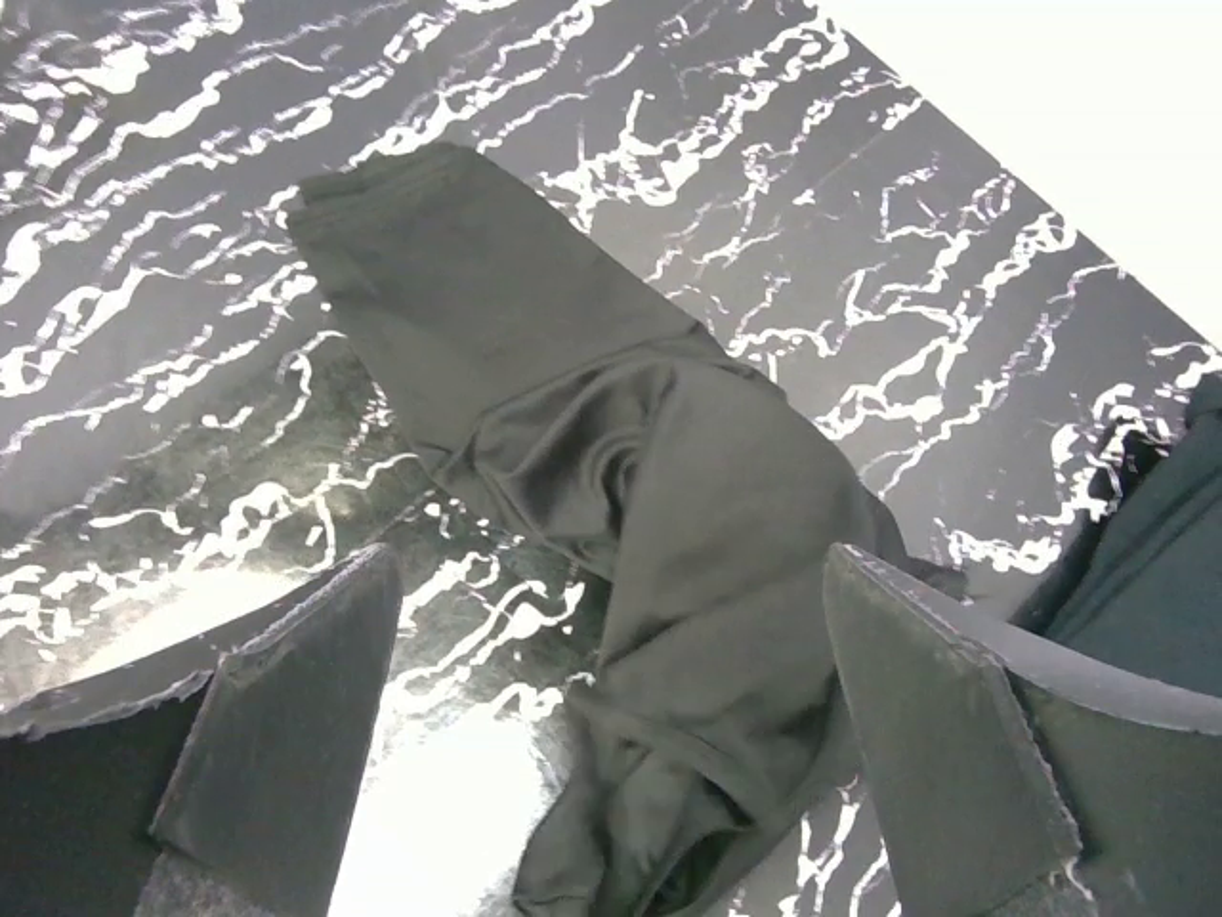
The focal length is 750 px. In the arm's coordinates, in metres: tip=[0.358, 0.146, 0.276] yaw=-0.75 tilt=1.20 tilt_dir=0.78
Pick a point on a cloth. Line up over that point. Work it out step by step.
Cloth: pixel (558, 396)
Where the gripper would land: (564, 663)
Error right in the image ~ -0.007 m
Error up in the image ~ 0.150 m
Image right, in the arm's axes = (cos(yaw), sin(yaw)) = (cos(-0.75), sin(-0.75)) = (0.732, -0.682)
Image up, in the arm's axes = (-sin(yaw), cos(yaw)) = (0.682, 0.732)
Move = error right * image right + error up * image up = -0.007 * (0.732, -0.682) + 0.150 * (0.682, 0.732) = (0.097, 0.115) m
New position = tip + move = (0.358, 0.146) + (0.097, 0.115) = (0.455, 0.261) m
Distance to move = sqrt(0.097**2 + 0.115**2) = 0.150 m
Lined up before the move (within 0.02 m)? 0.150 >= 0.02, so no
